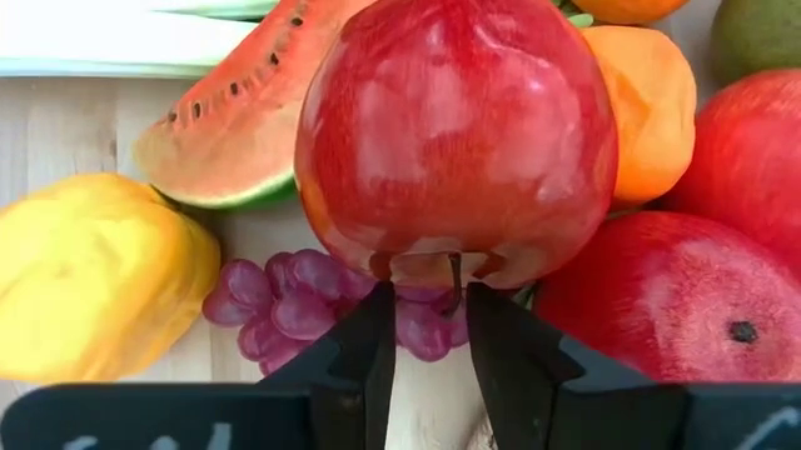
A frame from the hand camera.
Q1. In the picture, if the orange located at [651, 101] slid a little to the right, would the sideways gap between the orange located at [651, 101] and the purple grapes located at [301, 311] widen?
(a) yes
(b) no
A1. a

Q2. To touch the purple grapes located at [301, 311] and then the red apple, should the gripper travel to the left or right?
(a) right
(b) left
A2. a

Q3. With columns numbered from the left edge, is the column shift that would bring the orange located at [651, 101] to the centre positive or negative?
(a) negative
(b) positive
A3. a

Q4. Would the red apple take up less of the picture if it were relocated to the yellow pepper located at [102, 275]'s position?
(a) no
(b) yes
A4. b

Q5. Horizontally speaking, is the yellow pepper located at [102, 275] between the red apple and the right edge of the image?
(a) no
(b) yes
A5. a

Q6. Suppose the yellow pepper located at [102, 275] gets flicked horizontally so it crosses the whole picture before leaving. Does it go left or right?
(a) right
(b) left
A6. a

